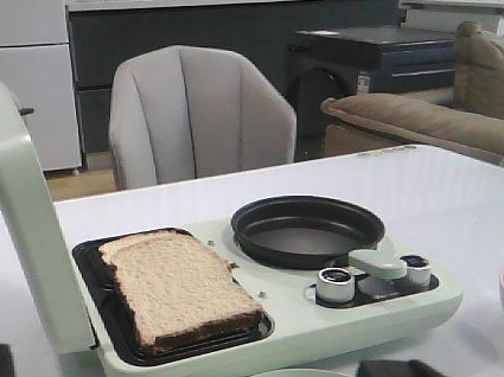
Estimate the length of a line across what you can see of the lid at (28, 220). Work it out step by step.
Real size ≈ 3.0 cm
Endpoints: (8, 228), (54, 212)
Size in pixels = √((54 − 8)² + (228 − 212)²) = 49 px
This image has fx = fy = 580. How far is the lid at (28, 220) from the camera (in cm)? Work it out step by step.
Depth = focal length × real size / size in pixels = 580 × 3.0 / 49 = 35.5 cm
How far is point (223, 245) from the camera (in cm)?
63.8
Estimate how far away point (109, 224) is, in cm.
84.8
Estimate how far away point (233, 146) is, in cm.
149.9
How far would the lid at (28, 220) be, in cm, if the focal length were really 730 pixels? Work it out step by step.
Depth = focal length × real size / size in pixels = 730 × 3.0 / 49 = 44.7 cm
